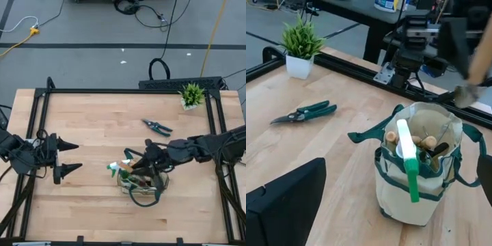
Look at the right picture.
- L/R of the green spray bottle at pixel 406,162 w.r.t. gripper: right
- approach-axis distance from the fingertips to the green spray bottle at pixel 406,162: 12 cm
